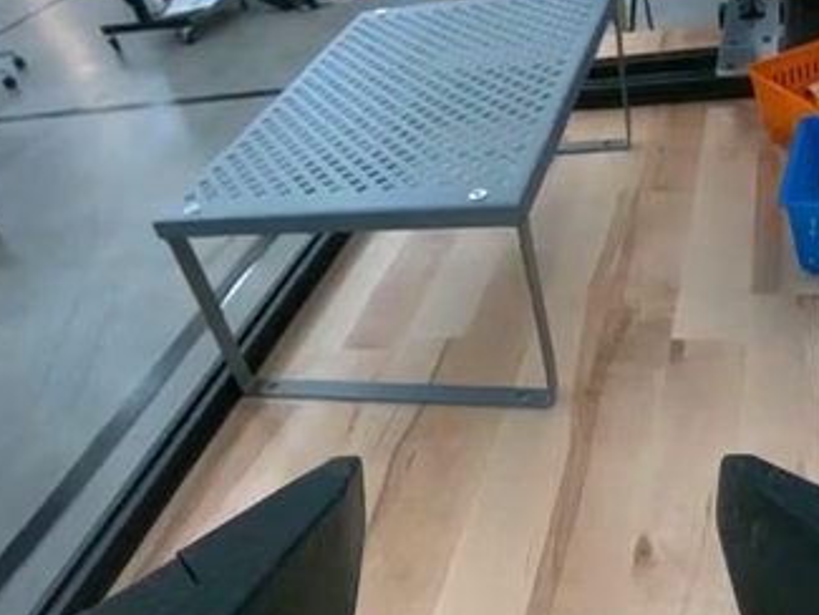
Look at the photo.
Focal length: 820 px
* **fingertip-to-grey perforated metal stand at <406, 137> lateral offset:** left by 5.0 cm
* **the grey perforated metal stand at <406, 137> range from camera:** 46.8 cm
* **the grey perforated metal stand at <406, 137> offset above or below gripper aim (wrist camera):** up by 0.6 cm
